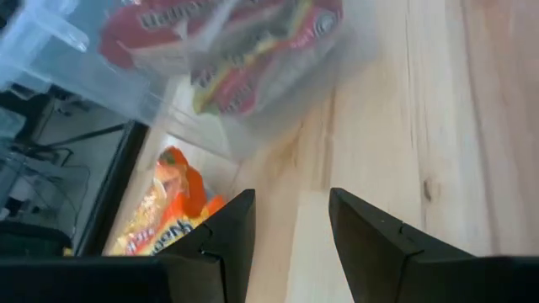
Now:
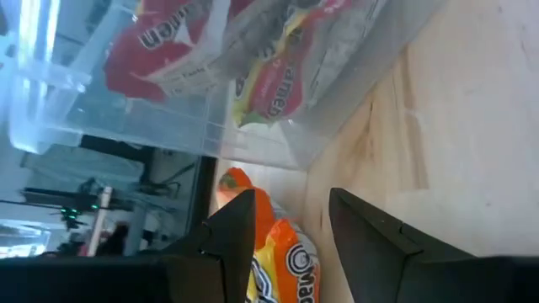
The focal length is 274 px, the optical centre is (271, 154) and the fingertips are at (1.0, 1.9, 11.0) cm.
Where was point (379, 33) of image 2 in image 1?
[321, 70]
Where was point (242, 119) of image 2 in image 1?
[201, 107]
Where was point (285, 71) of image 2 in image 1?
[247, 79]
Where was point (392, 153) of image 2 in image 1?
[310, 164]
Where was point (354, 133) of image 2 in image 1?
[284, 142]
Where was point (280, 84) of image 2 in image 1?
[241, 88]
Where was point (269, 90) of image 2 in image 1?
[231, 90]
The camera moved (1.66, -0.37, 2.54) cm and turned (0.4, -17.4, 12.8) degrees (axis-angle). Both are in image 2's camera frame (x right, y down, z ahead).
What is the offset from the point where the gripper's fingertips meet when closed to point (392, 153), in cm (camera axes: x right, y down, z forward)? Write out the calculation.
In image 1: (310, 164)
Lens distortion: small
Corrected for the turn = (310, 164) rotated by (-0.4, 17.4, -12.8) degrees = (403, 147)
Disparity in x = 403 − 392 = 11 px
Pixels from centre = 403 − 271 = 132 px
Depth = (focal length × move right − pixels from centre × move ahead) / disparity = (274 × 1.66 − 132 × 2.54) / 11 = (454.84 − 335.28) / 11 = 119.56 / 11 = 10.9 cm
Right of the camera = (x − centre x) × depth / focal length = (392 − 271) × 10.9 / 274 = 4.8 cm
Down from the camera = (y − centre y) × depth / focal length = (153 − 154) × 10.9 / 274 = 0.0 cm
From the fingertips = (right, down, depth) − fingertips = (4.8, 0.0, 10.9) − (1.0, 1.9, 11.0) = (3.8, -1.9, -0.1) cm
Is that point where the fingertips would close? no
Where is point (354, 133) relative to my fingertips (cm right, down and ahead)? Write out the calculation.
In image 1: (284, 142)
Lens distortion: small
Corrected for the turn = (284, 142) rotated by (-0.4, 17.4, -12.8) degrees = (368, 131)
Disparity in x = 368 − 354 = 14 px
Pixels from centre = 368 − 271 = 97 px
Depth = (focal length × move right − pixels from centre × move ahead) / disparity = (274 × 1.66 − 97 × 2.54) / 14 = (454.84 − 246.38) / 14 = 208.46 / 14 = 14.9 cm
Right of the camera = (x − centre x) × depth / focal length = (354 − 271) × 14.9 / 274 = 4.5 cm
Down from the camera = (y − centre y) × depth / focal length = (133 − 154) × 14.9 / 274 = -1.1 cm
From the fingertips = (right, down, depth) − fingertips = (4.5, -1.1, 14.9) − (1.0, 1.9, 11.0) = (3.5, -3.0, 3.9) cm
Is that point where the fingertips would close? no
